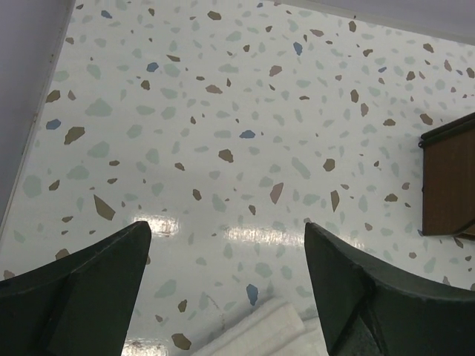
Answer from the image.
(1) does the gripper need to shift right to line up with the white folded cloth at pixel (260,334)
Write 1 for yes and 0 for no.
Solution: 1
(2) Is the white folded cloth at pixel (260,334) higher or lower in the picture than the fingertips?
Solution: lower
